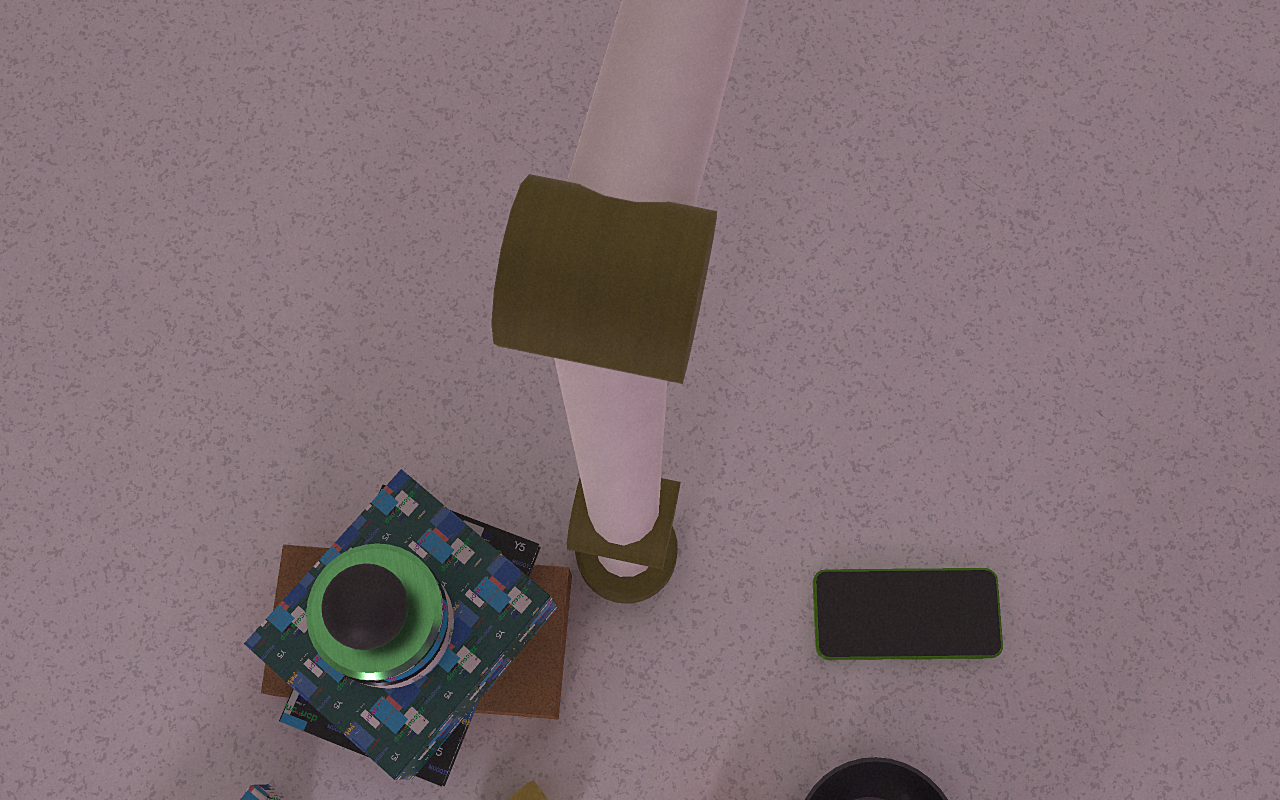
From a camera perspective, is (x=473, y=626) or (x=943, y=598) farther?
(x=943, y=598)

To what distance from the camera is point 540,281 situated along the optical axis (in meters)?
0.433

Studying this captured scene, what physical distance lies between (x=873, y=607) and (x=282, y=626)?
1.441 ft

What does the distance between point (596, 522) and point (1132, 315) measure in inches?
20.99

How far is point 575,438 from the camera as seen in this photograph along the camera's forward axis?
0.635 m

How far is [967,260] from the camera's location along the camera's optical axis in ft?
3.695

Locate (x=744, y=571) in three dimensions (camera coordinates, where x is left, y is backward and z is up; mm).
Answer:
(-81, -1059, -134)

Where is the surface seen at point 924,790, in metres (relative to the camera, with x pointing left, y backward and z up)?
(-0.208, -0.992, -0.285)

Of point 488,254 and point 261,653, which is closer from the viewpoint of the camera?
point 261,653

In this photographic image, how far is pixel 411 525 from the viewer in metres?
0.930

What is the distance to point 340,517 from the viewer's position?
1070 millimetres

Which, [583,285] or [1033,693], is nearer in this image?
[583,285]

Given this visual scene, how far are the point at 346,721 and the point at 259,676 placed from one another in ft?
0.563

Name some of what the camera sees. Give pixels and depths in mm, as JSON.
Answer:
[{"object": "phone", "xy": [907, 614], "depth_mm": 1042}]

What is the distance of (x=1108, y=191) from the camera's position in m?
1.142

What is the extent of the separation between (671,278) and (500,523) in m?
0.664

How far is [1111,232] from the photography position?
3.716 feet

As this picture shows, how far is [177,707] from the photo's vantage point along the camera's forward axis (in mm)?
1032
